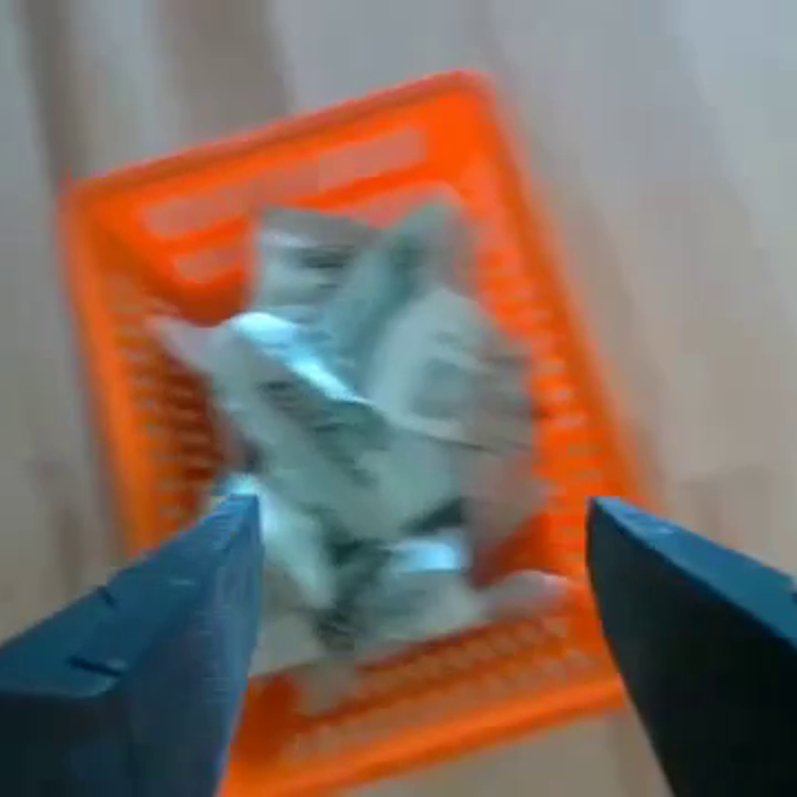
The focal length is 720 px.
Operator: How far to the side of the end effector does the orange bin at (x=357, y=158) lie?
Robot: left: 0.013 meters
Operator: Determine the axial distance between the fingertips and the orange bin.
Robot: 0.102 meters
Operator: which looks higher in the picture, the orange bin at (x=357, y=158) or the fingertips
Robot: the orange bin at (x=357, y=158)
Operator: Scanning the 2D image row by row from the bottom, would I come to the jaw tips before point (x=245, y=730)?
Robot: no
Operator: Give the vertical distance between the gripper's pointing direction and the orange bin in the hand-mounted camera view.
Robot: up: 0.049 meters
